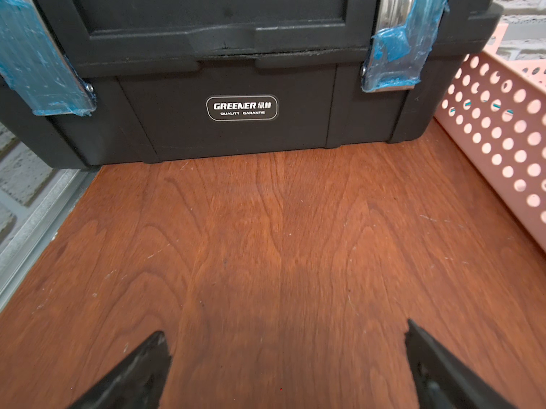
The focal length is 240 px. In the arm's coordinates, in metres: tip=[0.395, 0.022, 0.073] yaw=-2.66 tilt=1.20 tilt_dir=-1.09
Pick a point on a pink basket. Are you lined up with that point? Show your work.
Pink basket: pixel (511, 156)
Where the gripper would land if lowered vertically: (291, 368)
Gap right in the image ≈ 0.180 m
Gap up in the image ≈ 0.126 m
Image right, in the arm's axes = (cos(yaw), sin(yaw)) = (cos(-2.66), sin(-2.66)) = (-0.886, -0.463)
Image up, in the arm's axes = (-sin(yaw), cos(yaw)) = (0.463, -0.886)
Move = gap right · image right + gap up · image up = 0.180 · (-0.886, -0.463) + 0.126 · (0.463, -0.886) = (-0.101, -0.195) m
New position = tip + move = (0.395, 0.022) + (-0.101, -0.195) = (0.294, -0.173) m
Length of the move = √((-0.101)² + (-0.195)²) = 0.220 m
Lined up (within 0.02 m)? 0.220 ≥ 0.02, so no
